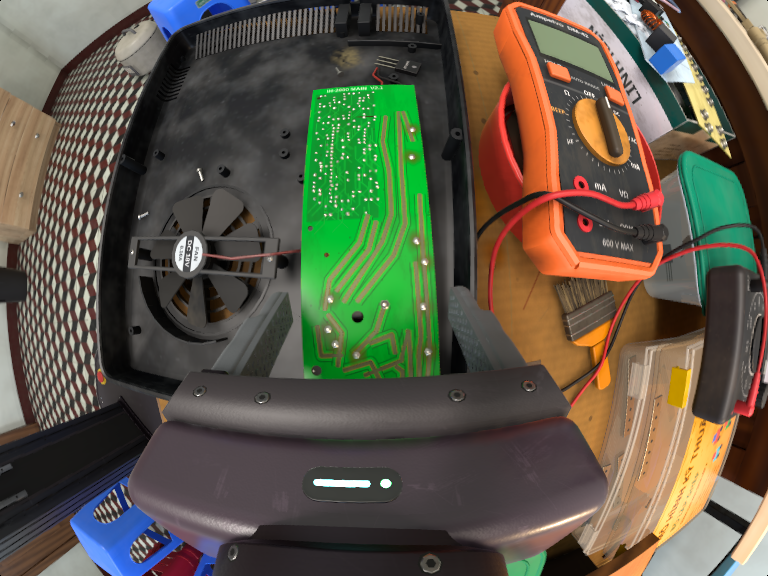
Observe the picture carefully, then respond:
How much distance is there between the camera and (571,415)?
8.05 inches

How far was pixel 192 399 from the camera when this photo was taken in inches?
2.52

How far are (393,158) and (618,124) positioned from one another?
154 mm

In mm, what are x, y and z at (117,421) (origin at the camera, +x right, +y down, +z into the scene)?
(-686, 344, 460)

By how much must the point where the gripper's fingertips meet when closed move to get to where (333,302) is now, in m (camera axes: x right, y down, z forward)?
(-0.022, -0.001, 0.007)

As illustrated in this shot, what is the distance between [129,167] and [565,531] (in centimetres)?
35.6

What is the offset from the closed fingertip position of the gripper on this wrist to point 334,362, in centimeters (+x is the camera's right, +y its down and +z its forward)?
(-2.1, 3.5, 0.3)

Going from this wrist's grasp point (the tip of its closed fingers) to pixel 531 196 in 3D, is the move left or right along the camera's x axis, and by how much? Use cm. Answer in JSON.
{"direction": "right", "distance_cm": 8.1}

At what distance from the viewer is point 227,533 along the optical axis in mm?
35

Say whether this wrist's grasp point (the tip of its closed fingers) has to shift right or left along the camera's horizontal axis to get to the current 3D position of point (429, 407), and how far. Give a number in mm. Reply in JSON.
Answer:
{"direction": "right", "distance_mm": 19}

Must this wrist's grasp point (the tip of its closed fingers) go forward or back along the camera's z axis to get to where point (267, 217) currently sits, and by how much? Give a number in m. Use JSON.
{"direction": "forward", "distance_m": 0.037}

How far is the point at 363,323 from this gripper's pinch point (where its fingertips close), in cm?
1.3

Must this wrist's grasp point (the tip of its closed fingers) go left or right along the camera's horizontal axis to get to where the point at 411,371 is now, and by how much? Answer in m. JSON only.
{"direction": "right", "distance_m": 0.025}

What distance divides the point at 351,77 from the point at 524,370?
0.847 feet

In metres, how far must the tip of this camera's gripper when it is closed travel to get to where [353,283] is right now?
0.018

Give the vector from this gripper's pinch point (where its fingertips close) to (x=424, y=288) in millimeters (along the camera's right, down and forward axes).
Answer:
(33, -9, 8)

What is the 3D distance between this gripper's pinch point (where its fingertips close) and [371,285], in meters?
0.014

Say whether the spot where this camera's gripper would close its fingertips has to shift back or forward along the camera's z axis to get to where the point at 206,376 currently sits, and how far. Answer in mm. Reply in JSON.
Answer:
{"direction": "back", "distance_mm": 90}

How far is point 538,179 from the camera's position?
0.423ft

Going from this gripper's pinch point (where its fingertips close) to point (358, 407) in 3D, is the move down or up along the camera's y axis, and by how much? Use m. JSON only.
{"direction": "down", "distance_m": 0.019}
